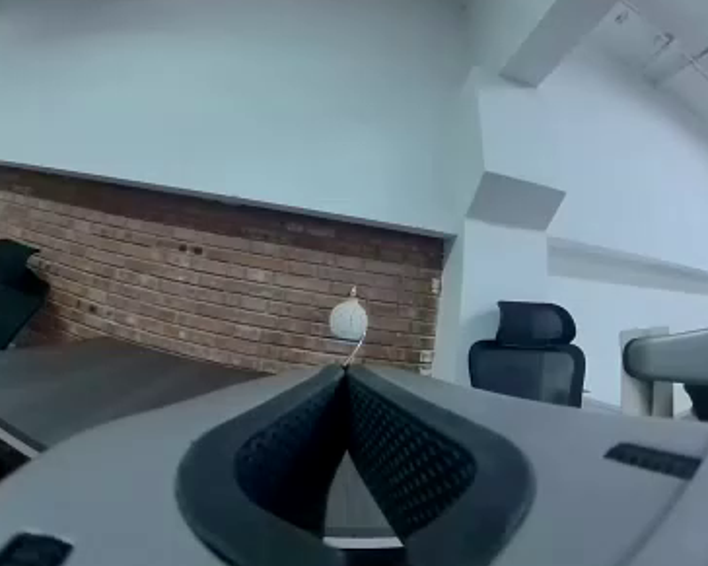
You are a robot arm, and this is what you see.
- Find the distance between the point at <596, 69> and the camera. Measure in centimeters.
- Somewhere near 143.4 centimeters.
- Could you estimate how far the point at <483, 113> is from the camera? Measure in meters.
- Estimated at 0.989 meters.
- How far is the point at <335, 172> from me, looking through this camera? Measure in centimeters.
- Maybe 111.1 centimeters.
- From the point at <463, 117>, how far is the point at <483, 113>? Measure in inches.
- ~5.9 inches
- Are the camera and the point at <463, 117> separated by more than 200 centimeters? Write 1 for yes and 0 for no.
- 0
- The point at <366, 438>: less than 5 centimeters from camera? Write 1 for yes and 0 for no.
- 0
